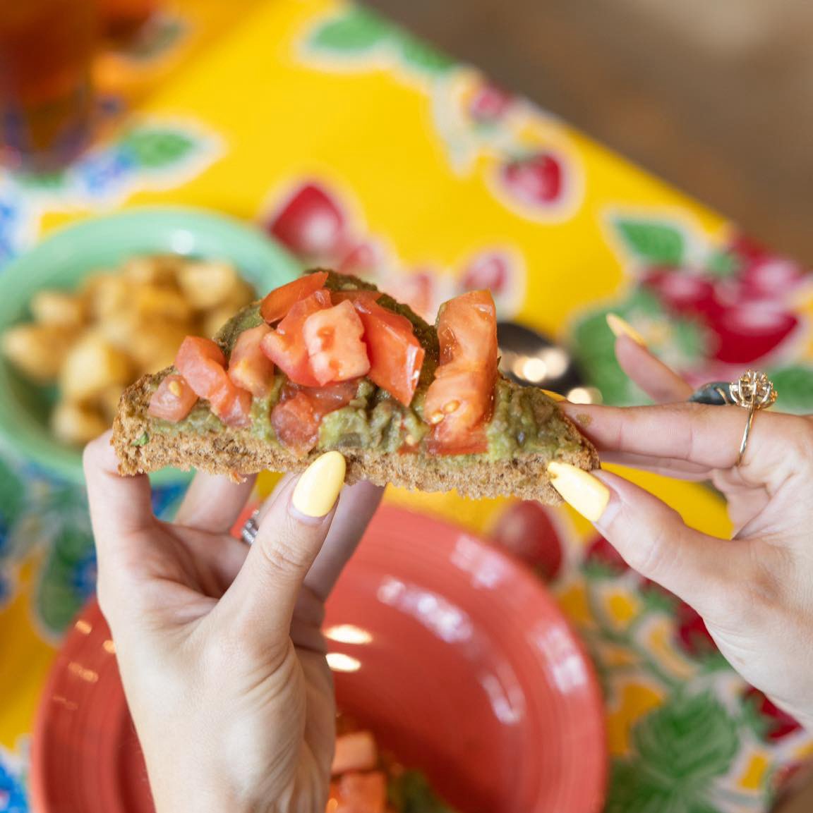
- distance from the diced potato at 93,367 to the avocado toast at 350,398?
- Roughly 16.7 centimetres in a straight line.
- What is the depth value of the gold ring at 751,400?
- The gold ring at 751,400 sits about 39.5 centimetres away.
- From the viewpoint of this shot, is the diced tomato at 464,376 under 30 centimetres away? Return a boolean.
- false
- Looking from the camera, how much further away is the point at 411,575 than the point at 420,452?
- By about 9.8 centimetres.
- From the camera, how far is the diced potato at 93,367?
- The camera is 50.2 centimetres from the diced potato at 93,367.
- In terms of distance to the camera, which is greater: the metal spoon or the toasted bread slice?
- The metal spoon is deeper.
